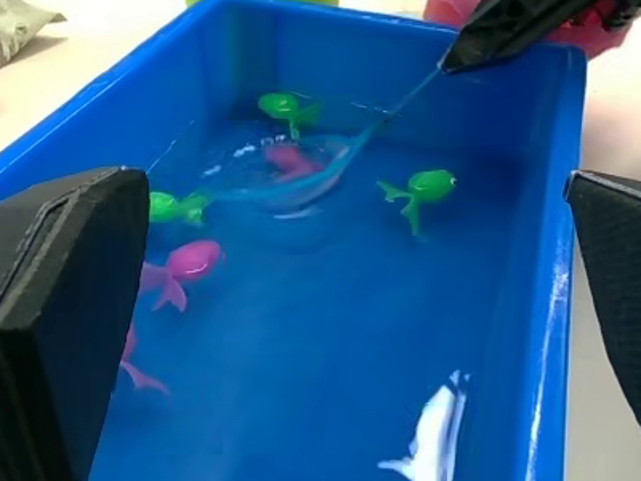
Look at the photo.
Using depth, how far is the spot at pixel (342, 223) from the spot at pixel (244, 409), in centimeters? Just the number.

10.2

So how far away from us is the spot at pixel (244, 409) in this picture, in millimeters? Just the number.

220

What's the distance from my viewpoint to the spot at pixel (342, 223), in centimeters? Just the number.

28.9

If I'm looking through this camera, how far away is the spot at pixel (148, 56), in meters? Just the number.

0.271

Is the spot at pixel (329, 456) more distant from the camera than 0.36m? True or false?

false

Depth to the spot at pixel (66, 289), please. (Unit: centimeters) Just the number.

6.4

